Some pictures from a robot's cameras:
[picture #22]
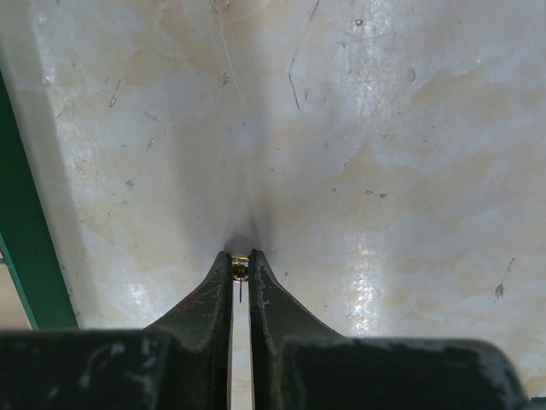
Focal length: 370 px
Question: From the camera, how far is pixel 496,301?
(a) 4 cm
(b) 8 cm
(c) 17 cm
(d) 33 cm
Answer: c

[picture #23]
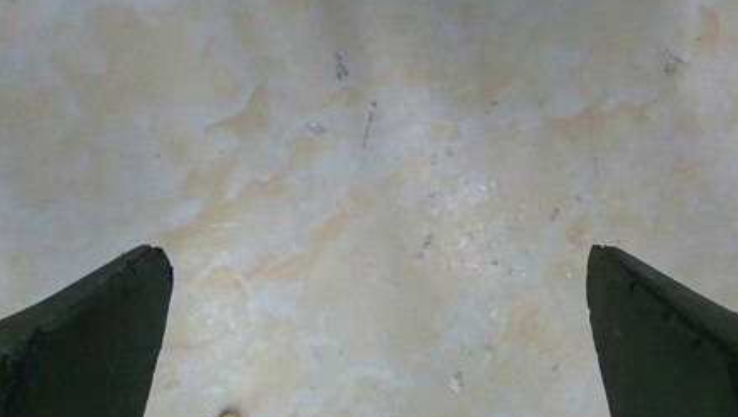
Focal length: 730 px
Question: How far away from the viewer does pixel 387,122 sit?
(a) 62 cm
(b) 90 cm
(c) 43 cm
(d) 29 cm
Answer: d

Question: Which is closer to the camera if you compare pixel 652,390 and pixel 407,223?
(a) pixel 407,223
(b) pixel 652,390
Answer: b

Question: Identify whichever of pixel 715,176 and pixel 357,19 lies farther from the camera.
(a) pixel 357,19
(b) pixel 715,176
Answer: b

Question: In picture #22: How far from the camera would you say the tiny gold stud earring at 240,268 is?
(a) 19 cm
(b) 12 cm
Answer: b

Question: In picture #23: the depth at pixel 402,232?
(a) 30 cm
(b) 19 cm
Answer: a

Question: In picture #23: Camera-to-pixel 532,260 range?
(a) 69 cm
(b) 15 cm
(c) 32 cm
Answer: c

